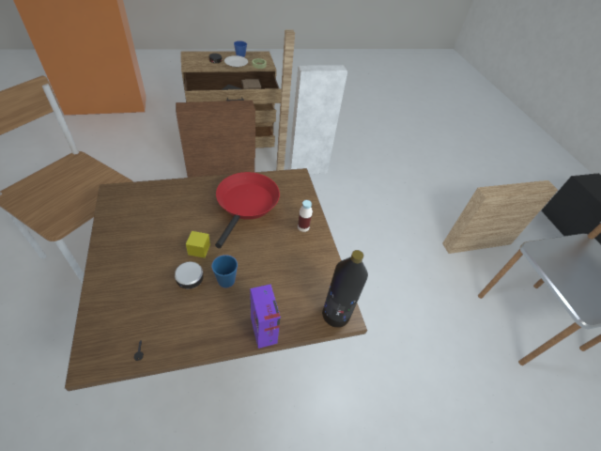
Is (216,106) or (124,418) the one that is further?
(216,106)

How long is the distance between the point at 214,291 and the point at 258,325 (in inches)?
10.72

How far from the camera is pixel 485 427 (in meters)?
1.583

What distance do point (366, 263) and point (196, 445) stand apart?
123.3 centimetres

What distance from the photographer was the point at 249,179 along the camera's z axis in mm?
1458

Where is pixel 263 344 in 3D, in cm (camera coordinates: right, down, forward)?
(-10.4, 33.4, 101.7)

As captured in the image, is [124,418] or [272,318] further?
[124,418]

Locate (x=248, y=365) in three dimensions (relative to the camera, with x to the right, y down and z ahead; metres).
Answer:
(-0.239, 0.644, 1.659)

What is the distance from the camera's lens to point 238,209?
1369mm

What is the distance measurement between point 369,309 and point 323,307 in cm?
88.0

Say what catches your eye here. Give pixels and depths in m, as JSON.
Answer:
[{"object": "pan", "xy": [245, 198], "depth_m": 1.408}, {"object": "cup", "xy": [224, 268], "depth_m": 1.158}, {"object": "bottle", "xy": [345, 289], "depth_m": 0.936}, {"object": "can", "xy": [189, 275], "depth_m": 1.121}]

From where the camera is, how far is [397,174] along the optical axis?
8.796 feet

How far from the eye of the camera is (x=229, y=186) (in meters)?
1.428

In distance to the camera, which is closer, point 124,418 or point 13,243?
point 124,418

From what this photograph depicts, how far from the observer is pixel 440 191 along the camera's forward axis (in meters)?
2.602

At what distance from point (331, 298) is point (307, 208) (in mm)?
361

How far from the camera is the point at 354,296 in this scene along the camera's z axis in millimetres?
960

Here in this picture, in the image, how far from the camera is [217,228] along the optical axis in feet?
4.267
